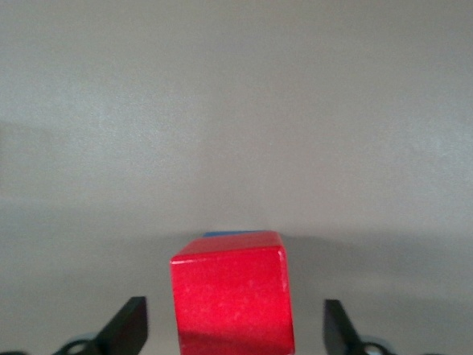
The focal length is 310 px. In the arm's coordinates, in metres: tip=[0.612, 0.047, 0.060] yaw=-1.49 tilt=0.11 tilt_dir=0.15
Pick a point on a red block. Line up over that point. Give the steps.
Red block: pixel (232, 298)
Going straight down, the gripper lands at: (239, 307)
Offset right in the picture ≈ -0.001 m
Offset up in the picture ≈ 0.015 m
Picture right, in the arm's axes = (cos(yaw), sin(yaw)) = (cos(-1.49), sin(-1.49)) = (0.081, -0.997)
Picture up, in the arm's axes = (-sin(yaw), cos(yaw)) = (0.997, 0.081)
Move = offset right × picture right + offset up × picture up = -0.001 × (0.081, -0.997) + 0.015 × (0.997, 0.081) = (0.015, 0.002) m
Target = tip + move = (0.612, 0.047) + (0.015, 0.002) = (0.627, 0.049) m
Length of the move = √(0.015² + 0.002²) = 0.015 m
Already lined up (within 0.02 m)? 0.015 < 0.02, so yes
